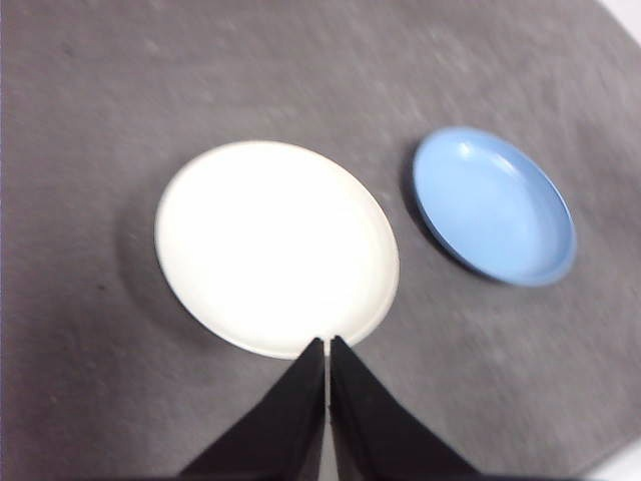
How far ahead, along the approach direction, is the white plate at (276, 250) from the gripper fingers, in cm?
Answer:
Something like 26.1 centimetres.
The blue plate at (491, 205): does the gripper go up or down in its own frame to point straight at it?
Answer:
It's down.
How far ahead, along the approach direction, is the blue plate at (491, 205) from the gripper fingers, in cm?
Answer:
Something like 39.4 centimetres.
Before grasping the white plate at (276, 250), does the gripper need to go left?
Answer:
Yep
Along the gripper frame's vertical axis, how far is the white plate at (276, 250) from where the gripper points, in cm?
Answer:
Shift 7.4 centimetres down.
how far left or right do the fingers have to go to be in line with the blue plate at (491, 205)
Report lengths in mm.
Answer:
About 184 millimetres right, I think.
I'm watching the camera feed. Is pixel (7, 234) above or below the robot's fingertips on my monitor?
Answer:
Pixel (7, 234) appears above the robot's fingertips in the picture.
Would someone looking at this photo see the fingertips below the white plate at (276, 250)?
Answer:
Yep.
